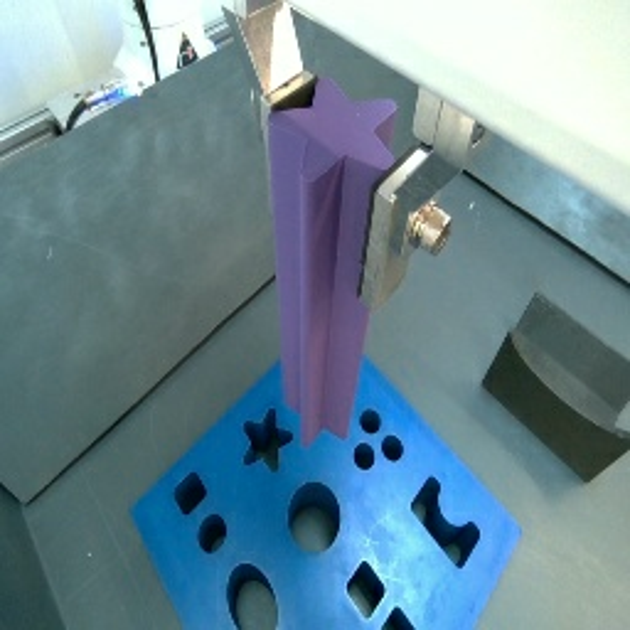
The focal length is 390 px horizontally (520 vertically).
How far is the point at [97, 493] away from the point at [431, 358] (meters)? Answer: It's about 0.37 meters.
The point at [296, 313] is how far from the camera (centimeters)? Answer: Roughly 17 centimeters.
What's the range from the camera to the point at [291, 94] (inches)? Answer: Looks like 6 inches.
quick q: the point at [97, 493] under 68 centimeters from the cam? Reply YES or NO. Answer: YES
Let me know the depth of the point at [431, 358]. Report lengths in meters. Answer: The point at [431, 358] sits about 0.44 meters away.
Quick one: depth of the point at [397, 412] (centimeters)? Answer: Maybe 36 centimeters.
